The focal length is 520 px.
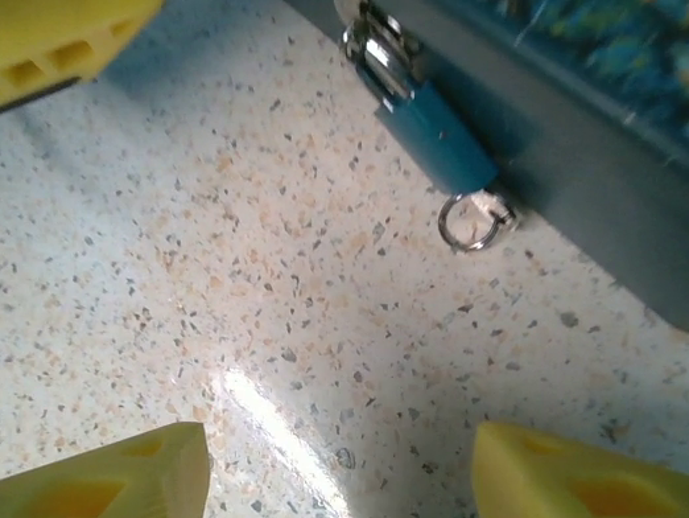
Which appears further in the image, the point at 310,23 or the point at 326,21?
the point at 310,23

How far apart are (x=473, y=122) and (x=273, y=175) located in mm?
73

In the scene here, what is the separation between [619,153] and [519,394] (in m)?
0.076

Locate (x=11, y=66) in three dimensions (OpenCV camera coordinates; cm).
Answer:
(-7.8, -4.5, 11.8)

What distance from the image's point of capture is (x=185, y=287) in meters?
0.159

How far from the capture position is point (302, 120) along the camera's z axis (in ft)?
0.509

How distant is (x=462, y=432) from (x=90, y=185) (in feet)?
0.500

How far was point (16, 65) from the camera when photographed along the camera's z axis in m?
0.119

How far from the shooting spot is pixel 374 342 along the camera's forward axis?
13.2 centimetres

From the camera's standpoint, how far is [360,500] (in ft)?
0.411

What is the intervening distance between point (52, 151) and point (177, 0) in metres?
0.076

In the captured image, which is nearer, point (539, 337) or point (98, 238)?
point (539, 337)

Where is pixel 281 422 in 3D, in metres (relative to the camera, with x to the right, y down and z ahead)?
(-0.017, 0.043, 0.137)

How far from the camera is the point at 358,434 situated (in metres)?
0.129

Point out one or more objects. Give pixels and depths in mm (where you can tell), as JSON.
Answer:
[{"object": "padlock", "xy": [429, 132], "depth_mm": 104}, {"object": "speckled table", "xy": [238, 331], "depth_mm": 149}, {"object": "box", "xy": [594, 159], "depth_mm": 62}, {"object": "small metal ring", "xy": [475, 222]}]

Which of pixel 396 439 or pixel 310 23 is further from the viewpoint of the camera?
pixel 310 23

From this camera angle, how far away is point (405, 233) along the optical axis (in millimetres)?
135

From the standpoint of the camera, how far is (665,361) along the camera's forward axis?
0.108 m
